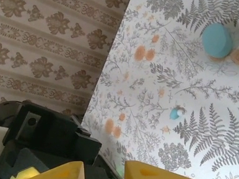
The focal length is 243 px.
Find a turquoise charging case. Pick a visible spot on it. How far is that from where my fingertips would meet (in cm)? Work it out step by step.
Where the fingertips would meet: pixel (104, 171), depth ≈ 9.3 cm
Turquoise charging case: pixel (217, 40), depth ≈ 39.3 cm
Forward = object depth - fingertip depth = 39.3 - 9.3 = 30.0 cm
Right of the fingertips ≈ 18.9 cm
Down from the fingertips ≈ -10.1 cm
Total distance = √(forward² + right² + down²) = √(30.0² + 18.9² + (-10.1)²) = 36.9 cm
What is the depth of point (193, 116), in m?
0.423
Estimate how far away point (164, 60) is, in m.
0.520
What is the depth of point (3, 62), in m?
0.685
